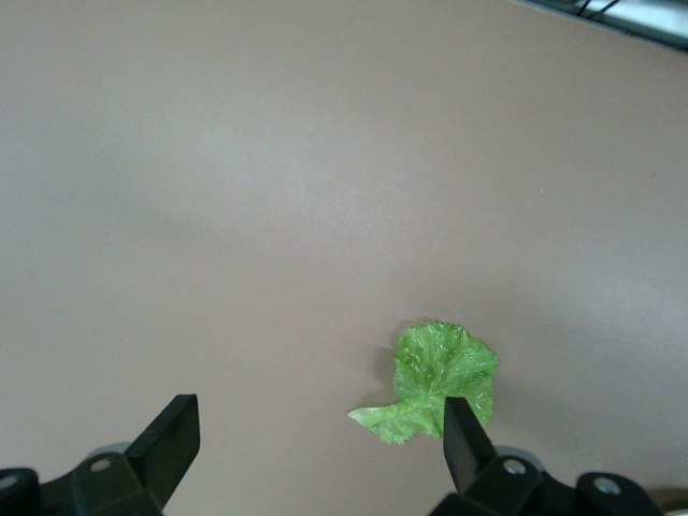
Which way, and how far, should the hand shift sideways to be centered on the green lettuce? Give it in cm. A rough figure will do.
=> right 11 centimetres
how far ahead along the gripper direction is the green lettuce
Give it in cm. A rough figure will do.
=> 28 centimetres
